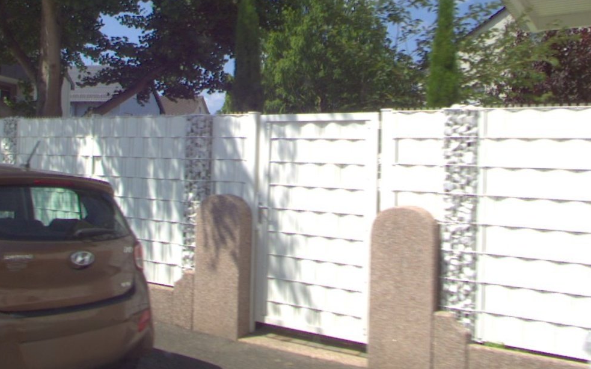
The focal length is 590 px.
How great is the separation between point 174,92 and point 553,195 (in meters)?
6.91

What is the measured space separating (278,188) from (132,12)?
28.6 ft

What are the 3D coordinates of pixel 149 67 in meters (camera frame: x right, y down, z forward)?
(-2.72, -2.10, 10.72)

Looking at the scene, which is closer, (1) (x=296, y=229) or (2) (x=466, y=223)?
(2) (x=466, y=223)

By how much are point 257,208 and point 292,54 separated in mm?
28180

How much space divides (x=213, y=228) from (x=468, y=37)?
139 inches

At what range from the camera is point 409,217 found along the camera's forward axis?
14.7ft

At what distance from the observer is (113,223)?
4.03 m

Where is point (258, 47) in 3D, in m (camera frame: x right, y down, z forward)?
(-0.36, -1.29, 5.67)

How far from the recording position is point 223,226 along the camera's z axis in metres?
5.30

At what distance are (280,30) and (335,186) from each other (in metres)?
3.93

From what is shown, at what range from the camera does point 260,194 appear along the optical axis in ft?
17.7

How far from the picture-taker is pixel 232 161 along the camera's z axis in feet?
18.2

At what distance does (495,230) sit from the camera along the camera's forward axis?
4.33 m

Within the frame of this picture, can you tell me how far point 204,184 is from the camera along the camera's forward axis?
5561mm

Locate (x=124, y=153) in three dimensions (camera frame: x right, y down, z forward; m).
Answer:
(-1.80, -0.31, 6.10)

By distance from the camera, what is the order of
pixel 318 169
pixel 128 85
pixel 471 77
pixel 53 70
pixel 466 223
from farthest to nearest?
pixel 128 85, pixel 53 70, pixel 471 77, pixel 318 169, pixel 466 223

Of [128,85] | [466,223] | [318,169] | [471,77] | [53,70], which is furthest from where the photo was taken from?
[128,85]

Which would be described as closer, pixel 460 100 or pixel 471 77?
pixel 460 100

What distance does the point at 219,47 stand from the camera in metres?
8.75

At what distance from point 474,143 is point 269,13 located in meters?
4.41

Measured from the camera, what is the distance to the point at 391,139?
4.77 meters

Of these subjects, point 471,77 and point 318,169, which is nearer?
point 318,169
